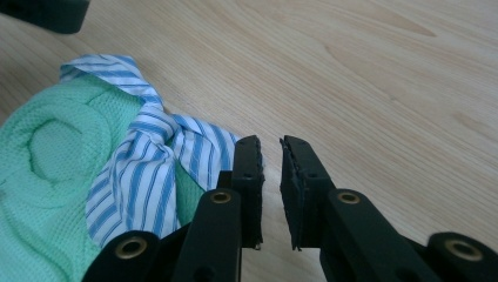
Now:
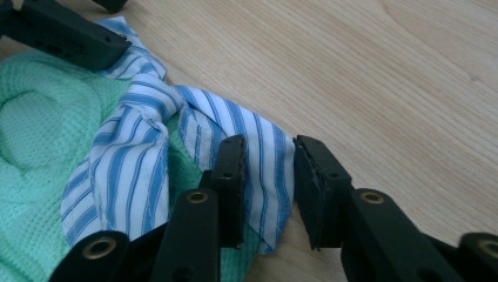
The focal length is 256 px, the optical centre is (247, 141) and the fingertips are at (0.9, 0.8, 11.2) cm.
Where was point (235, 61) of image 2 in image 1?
[212, 94]
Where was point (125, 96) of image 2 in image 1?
[134, 123]
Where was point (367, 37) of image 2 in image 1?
[313, 70]
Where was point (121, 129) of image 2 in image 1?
[135, 149]
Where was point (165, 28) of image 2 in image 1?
[158, 71]
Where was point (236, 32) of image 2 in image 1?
[213, 71]
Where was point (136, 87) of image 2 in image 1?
[144, 117]
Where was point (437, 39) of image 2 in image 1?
[365, 70]
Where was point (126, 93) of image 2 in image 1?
[135, 121]
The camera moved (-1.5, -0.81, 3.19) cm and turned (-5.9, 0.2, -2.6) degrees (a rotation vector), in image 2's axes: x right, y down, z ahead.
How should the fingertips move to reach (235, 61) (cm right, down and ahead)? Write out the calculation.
In image 1: (212, 94)
Lens distortion: small
Corrected for the turn = (212, 94) rotated by (5.9, -0.2, 2.6) degrees = (213, 64)
Parallax in x = 213 - 235 = -22 px
Pixels from centre = 213 - 247 = -34 px
Depth = (focal length × move right - pixels from centre × move ahead) / parallax = (256 × (-1.5) - (-34) × 3.19) / (-22) = (-384 - (-108.46)) / (-22) = -275.54 / (-22) = 12.5 cm
Right of the camera = (x - centre x) × depth / focal length = (235 - 247) × 12.5 / 256 = -0.6 cm
Down from the camera = (y - centre y) × depth / focal length = (61 - 141) × 12.5 / 256 = -3.9 cm
Offset = (right, down, depth) - fingertips = (-0.6, -3.9, 12.5) - (0.9, 0.8, 11.2) = (-1.5, -4.7, 1.3) cm
Between the fingers? no
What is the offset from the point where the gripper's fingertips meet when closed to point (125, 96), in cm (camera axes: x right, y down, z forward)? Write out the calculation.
In image 1: (134, 123)
Lens distortion: small
Corrected for the turn = (134, 123) rotated by (5.9, -0.2, 2.6) degrees = (133, 91)
Parallax in x = 133 - 125 = 8 px, too small to triangulate
Estimated depth ≈ 10.0 cm
Right of the camera = (x - centre x) × depth / focal length = (125 - 247) × 10.0 / 256 = -4.8 cm
Down from the camera = (y - centre y) × depth / focal length = (96 - 141) × 10.0 / 256 = -1.8 cm
Offset = (right, down, depth) - fingertips = (-4.8, -1.8, 10.0) - (0.9, 0.8, 11.2) = (-5.7, -2.6, -1.2) cm
Between the fingers? no
